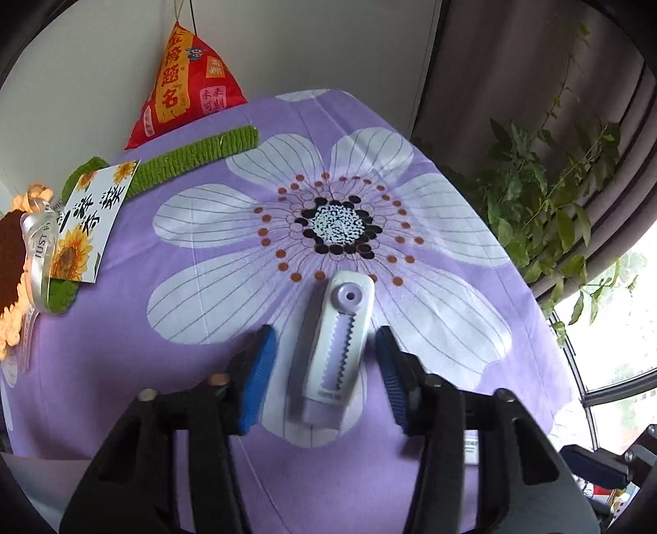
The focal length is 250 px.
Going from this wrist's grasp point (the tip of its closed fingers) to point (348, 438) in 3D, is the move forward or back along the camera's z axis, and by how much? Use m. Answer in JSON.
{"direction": "back", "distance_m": 0.028}

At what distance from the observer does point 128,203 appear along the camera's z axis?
166mm

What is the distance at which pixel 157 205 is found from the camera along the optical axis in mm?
166

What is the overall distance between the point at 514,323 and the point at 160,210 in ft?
0.886

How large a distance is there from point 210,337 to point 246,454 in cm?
6.6

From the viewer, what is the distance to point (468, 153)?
56.5cm

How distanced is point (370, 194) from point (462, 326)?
10.9 cm

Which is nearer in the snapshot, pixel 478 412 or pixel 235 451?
pixel 478 412

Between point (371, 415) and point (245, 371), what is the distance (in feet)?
0.220

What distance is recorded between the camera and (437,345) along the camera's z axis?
12.6cm

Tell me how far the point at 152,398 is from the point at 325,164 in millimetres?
189

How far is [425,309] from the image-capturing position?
13.6 centimetres

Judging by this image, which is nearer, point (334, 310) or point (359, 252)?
point (334, 310)

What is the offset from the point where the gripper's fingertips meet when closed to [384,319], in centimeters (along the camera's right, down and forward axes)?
(3.0, -0.7, 0.2)

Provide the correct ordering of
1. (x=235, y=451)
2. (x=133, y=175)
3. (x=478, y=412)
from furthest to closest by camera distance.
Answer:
1. (x=133, y=175)
2. (x=235, y=451)
3. (x=478, y=412)

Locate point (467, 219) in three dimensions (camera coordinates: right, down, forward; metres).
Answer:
(0.105, -0.037, 0.169)

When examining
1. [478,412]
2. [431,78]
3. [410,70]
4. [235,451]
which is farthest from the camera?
[431,78]

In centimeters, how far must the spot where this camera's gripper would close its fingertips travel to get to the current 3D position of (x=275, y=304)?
3.3

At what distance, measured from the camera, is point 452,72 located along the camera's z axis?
45.6cm

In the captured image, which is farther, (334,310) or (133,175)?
(133,175)

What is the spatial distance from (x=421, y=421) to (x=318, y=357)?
0.055 metres

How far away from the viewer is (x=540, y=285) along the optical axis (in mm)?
373

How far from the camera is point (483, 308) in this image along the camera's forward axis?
5.34 inches

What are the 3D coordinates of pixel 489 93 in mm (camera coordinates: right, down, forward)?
(382, -420, 401)

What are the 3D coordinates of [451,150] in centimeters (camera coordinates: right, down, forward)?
(35.2, -34.3, 61.3)

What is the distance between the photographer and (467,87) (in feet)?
1.474

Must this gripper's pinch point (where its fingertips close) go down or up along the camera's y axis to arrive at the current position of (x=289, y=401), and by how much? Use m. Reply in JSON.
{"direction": "down", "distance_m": 0.030}
